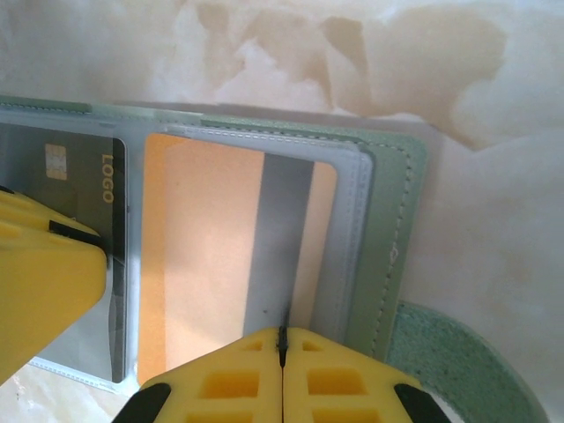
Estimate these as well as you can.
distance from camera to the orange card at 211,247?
around 9.9 cm
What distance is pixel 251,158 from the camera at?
around 9.3 cm
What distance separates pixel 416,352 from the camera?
around 9.1 cm
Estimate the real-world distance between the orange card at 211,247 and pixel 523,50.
around 8.7 cm
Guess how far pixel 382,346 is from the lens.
around 9.2 cm
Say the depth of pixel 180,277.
around 10.5 cm
